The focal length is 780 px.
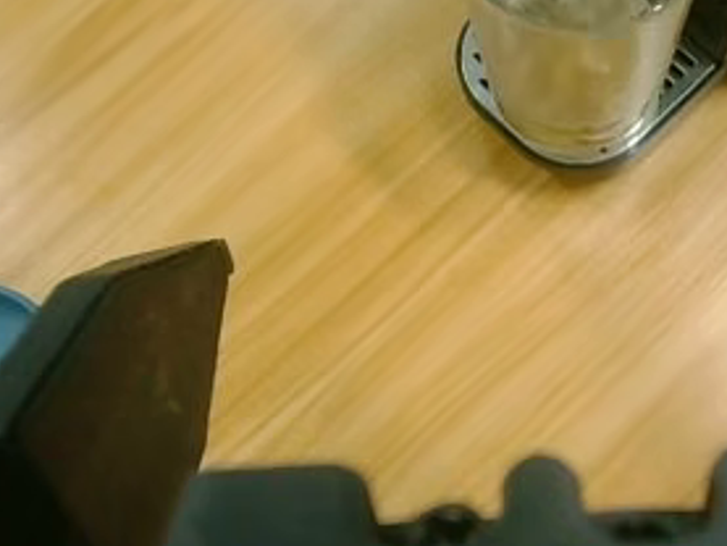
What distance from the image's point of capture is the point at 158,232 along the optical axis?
0.332 metres

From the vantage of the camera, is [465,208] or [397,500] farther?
[465,208]

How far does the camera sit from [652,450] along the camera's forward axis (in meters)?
0.265

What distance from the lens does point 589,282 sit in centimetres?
28.7

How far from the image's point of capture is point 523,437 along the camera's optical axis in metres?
0.277

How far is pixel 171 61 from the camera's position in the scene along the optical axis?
0.354 m

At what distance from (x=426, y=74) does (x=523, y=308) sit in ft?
0.354

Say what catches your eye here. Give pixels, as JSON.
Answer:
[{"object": "drip tray", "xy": [691, 72]}]

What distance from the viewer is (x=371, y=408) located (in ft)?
0.961

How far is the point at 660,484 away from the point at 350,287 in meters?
0.138

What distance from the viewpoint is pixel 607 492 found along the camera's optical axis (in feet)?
0.870

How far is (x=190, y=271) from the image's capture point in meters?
0.115

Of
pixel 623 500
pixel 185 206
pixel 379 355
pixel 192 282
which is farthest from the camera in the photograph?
pixel 185 206

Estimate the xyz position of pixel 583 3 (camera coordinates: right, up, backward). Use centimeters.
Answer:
(8.2, 10.2, -28.8)

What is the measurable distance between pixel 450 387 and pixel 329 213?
8.5 cm

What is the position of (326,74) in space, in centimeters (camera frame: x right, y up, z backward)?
(-1.4, 8.2, -33.7)

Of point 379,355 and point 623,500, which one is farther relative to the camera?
point 379,355

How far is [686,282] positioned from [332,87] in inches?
6.50
